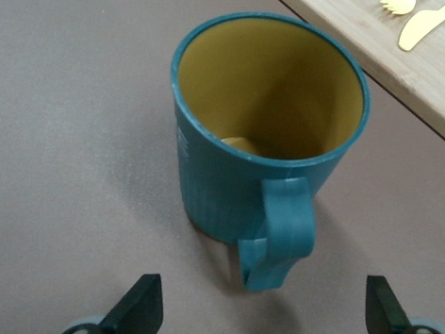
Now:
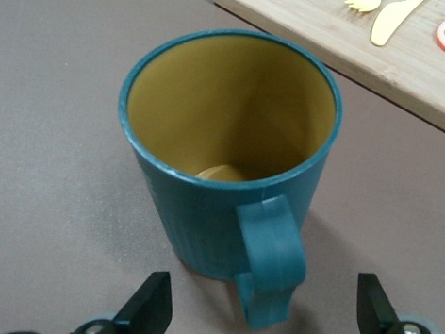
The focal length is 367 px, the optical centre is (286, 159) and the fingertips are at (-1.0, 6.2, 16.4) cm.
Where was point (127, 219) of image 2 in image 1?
[145, 171]
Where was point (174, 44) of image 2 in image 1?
[227, 19]
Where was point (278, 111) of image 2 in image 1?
[306, 99]
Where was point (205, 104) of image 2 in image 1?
[239, 78]
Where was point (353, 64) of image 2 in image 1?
[377, 64]
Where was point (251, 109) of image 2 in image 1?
[280, 92]
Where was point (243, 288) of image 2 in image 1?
[245, 253]
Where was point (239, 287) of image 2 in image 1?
[241, 252]
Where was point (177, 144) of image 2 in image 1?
[209, 110]
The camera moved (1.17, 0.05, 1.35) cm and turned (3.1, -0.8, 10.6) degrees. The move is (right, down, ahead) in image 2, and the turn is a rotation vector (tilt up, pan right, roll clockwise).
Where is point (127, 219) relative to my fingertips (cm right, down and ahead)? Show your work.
Same point in image 1: (145, 171)
Lens distortion: small
With the camera's turn undone = (145, 171) rotated by (-3.1, 0.8, -10.6) degrees = (157, 216)
Parallax in x = 157 - 127 = 30 px
Pixels from centre = 157 - 286 = -129 px
Depth = (focal length * move right - pixels from centre * move ahead) / parallax = (367 * 1.17 - (-129) * 1.35) / 30 = (429.39 - (-174.15)) / 30 = 603.54 / 30 = 20.1 cm
Right of the camera = (x - centre x) * depth / focal length = (127 - 286) * 20.1 / 367 = -8.7 cm
Down from the camera = (y - centre y) * depth / focal length = (219 - 159) * 20.1 / 367 = 3.3 cm
Offset = (right, down, depth) - fingertips = (-8.7, 3.3, 20.1) - (-1.0, 6.2, 16.4) = (-7.7, -2.9, 3.7) cm
Between the fingers? no
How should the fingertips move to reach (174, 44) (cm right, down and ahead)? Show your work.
Same point in image 1: (227, 19)
Lens distortion: small
With the camera's turn undone = (227, 19) rotated by (-3.1, 0.8, -10.6) degrees = (211, 54)
Parallax in x = 211 - 174 = 37 px
Pixels from centre = 211 - 286 = -75 px
Depth = (focal length * move right - pixels from centre * move ahead) / parallax = (367 * 1.17 - (-75) * 1.35) / 37 = (429.39 - (-101.25)) / 37 = 530.64 / 37 = 14.3 cm
Right of the camera = (x - centre x) * depth / focal length = (174 - 286) * 14.3 / 367 = -4.4 cm
Down from the camera = (y - centre y) * depth / focal length = (44 - 159) * 14.3 / 367 = -4.5 cm
Offset = (right, down, depth) - fingertips = (-4.4, -4.5, 14.3) - (-1.0, 6.2, 16.4) = (-3.4, -10.7, -2.1) cm
Between the fingers? no
